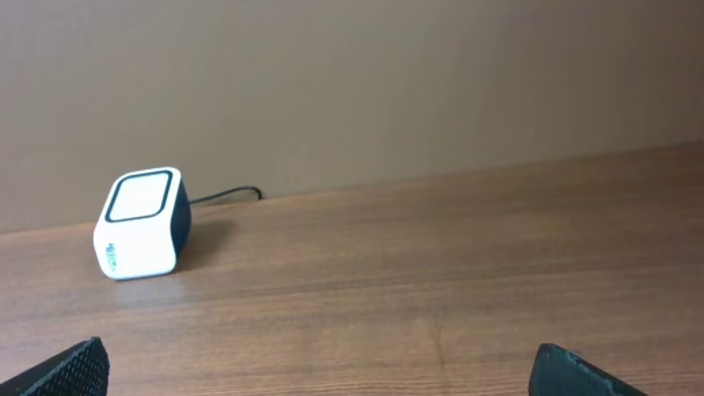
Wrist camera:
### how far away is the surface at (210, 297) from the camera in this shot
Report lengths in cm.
Close to 43.5 cm.

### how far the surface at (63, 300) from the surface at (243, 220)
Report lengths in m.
Just about 0.229 m.

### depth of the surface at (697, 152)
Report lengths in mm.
Around 607 mm.

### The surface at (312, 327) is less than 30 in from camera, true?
yes

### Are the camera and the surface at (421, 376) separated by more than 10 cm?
yes

